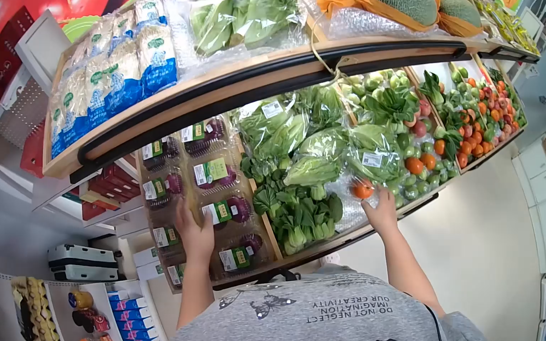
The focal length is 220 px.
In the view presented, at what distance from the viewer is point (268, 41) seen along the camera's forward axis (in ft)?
1.09

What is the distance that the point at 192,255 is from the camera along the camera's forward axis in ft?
1.26

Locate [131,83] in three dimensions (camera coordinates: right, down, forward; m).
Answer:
(-0.234, -0.142, 0.287)

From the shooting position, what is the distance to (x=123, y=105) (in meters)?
0.28

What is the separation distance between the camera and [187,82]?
0.29m

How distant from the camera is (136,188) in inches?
33.87

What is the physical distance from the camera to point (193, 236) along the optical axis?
0.40m

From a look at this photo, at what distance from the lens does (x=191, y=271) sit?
0.37 m

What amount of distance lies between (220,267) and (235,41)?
1.950ft

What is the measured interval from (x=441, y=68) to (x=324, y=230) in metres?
0.98

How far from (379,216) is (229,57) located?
42.0cm

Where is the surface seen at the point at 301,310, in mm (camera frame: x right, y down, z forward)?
(28, 147, 196)

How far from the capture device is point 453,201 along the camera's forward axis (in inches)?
49.02

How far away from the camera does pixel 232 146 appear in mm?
694

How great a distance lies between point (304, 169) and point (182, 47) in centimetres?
44.4

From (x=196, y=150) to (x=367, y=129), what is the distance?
0.54m

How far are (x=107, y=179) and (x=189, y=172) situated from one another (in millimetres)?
416

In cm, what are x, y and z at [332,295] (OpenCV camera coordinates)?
(6.3, 13.5, 20.3)
